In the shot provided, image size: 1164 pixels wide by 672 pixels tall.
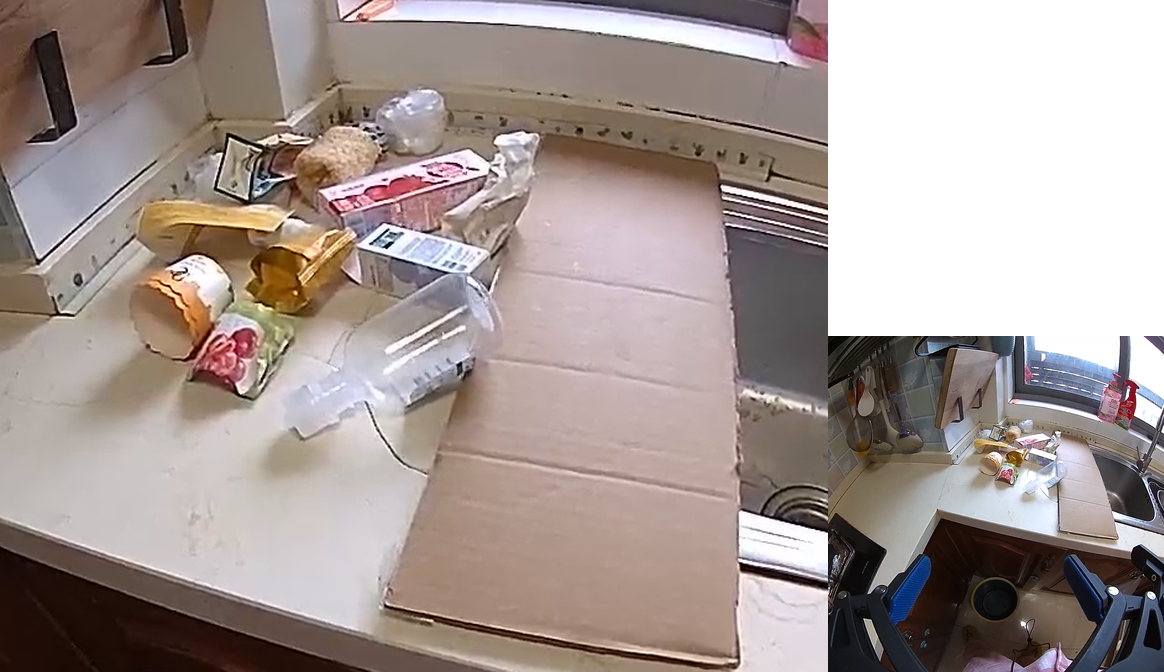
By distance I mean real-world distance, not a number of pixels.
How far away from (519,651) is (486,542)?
0.190 feet

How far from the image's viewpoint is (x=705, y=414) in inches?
15.90

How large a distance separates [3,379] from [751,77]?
0.667 metres

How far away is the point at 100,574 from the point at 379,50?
0.558m

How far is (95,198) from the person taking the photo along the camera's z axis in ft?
1.920

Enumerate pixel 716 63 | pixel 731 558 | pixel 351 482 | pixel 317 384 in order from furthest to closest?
pixel 716 63 > pixel 317 384 > pixel 351 482 > pixel 731 558

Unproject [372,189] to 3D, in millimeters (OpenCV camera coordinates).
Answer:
(-31, -113, 571)

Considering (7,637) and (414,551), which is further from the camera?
(7,637)

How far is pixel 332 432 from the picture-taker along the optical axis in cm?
42.1

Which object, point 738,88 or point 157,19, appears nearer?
point 157,19

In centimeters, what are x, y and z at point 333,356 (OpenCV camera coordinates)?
(-5.0, 1.2, 47.4)

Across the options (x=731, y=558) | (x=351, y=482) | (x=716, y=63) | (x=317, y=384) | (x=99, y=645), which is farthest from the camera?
(x=716, y=63)

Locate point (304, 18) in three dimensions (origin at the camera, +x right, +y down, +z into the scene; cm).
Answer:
(-10.3, -31.1, 68.3)

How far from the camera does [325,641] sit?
33.8 cm

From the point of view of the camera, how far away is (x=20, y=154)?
1.634 feet

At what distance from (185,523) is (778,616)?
30.3 cm

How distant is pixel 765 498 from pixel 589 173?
32.3cm

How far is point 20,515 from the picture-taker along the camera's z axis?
39.3 cm

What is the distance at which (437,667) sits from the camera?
0.317 metres

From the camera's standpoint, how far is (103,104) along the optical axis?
570mm

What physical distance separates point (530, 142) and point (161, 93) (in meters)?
0.335

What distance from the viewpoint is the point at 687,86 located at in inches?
25.50

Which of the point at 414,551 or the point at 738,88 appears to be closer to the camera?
the point at 414,551
